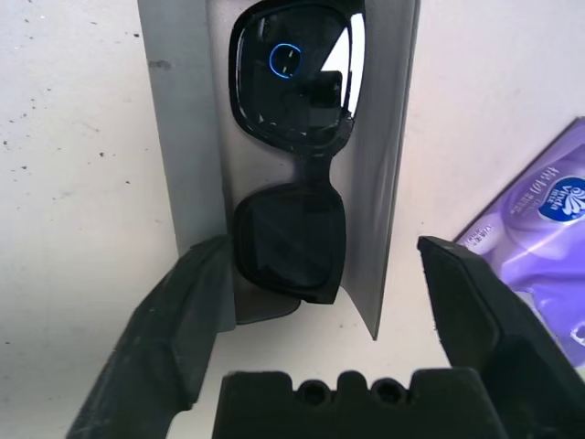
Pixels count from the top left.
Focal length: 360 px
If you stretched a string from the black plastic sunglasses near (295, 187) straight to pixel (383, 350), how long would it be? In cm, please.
15.3 centimetres.

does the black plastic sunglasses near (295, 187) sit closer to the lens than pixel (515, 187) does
Yes.

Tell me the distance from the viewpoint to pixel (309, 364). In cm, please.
23.4 centimetres.

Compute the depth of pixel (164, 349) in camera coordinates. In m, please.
0.074 metres.

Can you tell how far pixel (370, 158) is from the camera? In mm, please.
153 millimetres.

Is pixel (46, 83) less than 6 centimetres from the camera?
No.

